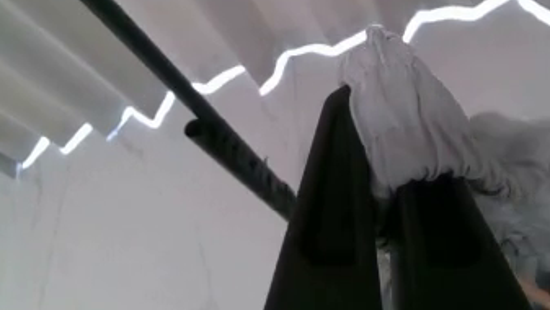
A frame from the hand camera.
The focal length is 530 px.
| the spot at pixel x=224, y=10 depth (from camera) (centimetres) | 136.4 |
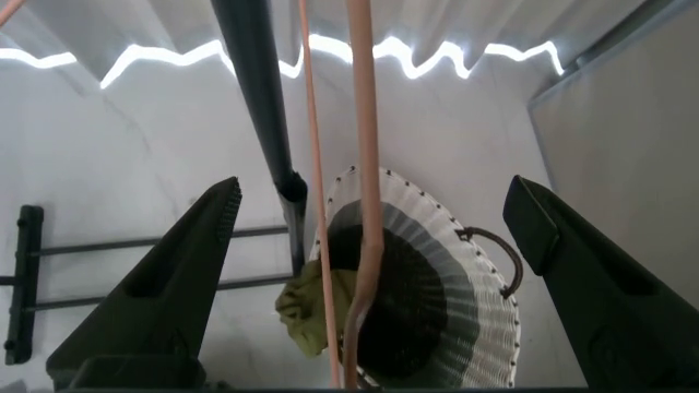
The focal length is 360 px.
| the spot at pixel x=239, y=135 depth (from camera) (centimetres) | 108.6 |
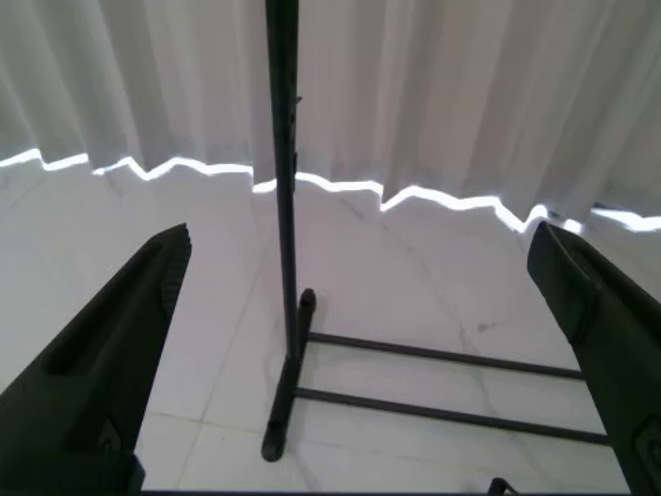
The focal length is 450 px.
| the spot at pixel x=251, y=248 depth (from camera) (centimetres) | 124.2 |
